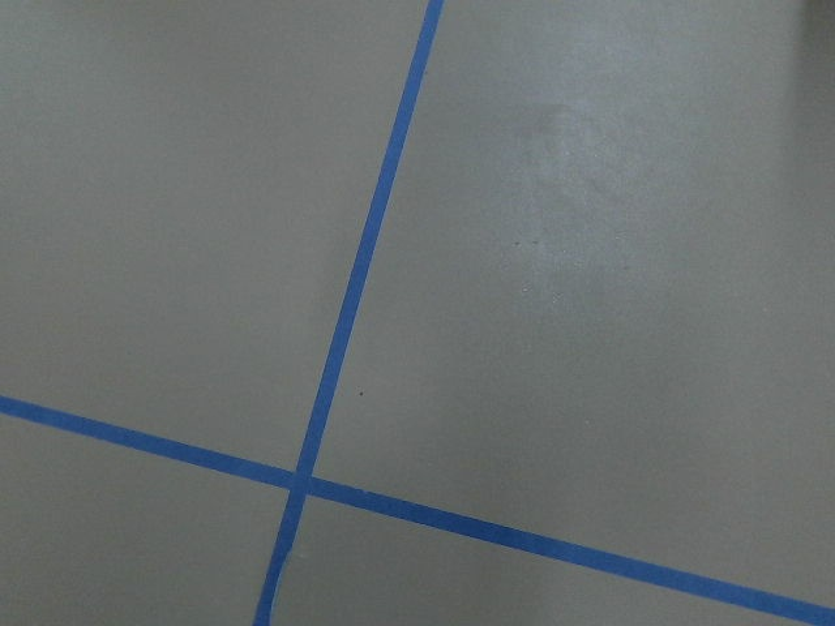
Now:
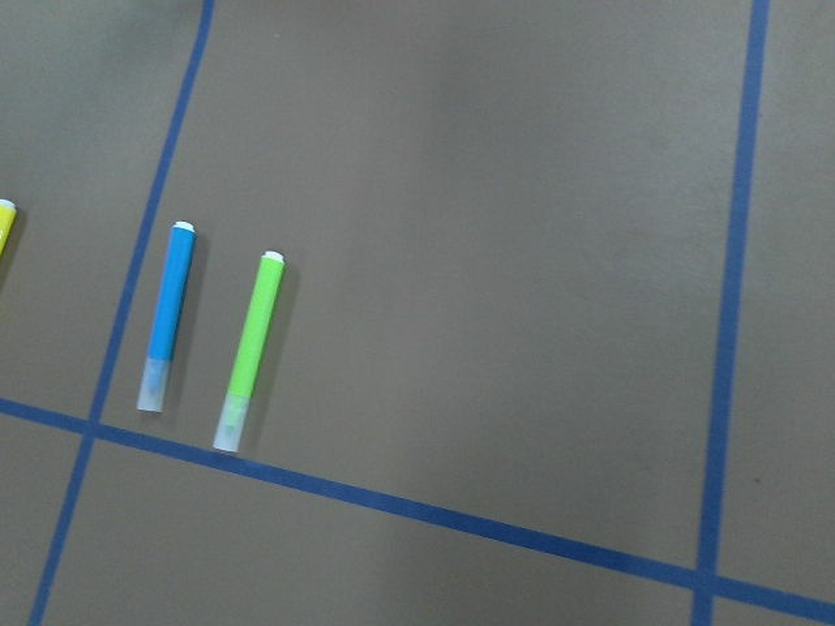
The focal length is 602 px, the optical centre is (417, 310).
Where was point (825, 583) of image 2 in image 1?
[408, 486]
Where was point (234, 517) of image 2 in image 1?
out of view
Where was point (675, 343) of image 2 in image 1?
[317, 271]
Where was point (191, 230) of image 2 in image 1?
out of view
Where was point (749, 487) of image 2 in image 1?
[359, 401]
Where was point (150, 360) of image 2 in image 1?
out of view
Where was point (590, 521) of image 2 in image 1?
[217, 430]
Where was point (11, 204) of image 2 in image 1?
out of view
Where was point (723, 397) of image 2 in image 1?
[350, 320]
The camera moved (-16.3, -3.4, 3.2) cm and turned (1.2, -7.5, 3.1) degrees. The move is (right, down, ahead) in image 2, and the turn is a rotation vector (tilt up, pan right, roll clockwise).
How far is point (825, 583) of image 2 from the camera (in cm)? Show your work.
Same point in image 1: (408, 486)
Lens distortion: small
With the camera's turn undone = (408, 486) rotated by (-1.2, 7.5, -3.1) degrees = (497, 499)
Parallax in x = 497 - 825 = -328 px
Pixels from centre = 497 - 417 = 80 px
Depth = (focal length * move right - pixels from centre * move ahead) / parallax = (602 * (-16.3) - 80 * 3.2) / (-328) = (-9812.6 - 256) / (-328) = -10068.6 / (-328) = 30.7 cm
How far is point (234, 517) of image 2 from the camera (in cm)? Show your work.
Same point in image 1: out of view, so can't triangulate
Depth ~ 38.1 cm
